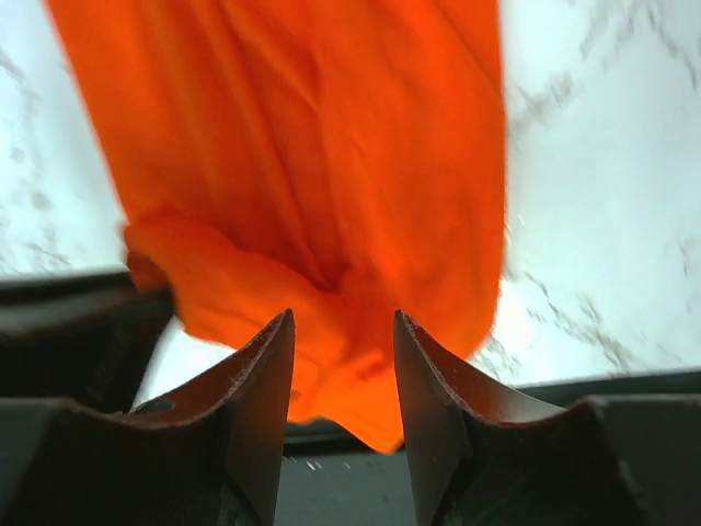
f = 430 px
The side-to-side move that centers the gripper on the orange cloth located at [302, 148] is 2.2 centimeters left.
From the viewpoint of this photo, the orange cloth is 22.9 centimeters away.
